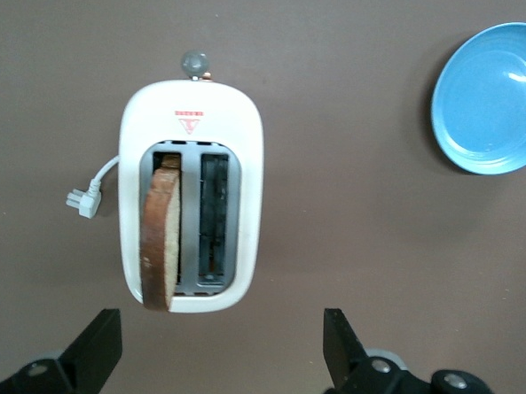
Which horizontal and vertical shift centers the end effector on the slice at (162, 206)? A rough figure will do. 5cm left, 4cm up
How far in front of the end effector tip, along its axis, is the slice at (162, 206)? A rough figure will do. 9cm
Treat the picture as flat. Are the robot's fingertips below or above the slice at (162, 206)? below
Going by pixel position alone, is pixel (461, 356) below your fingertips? yes
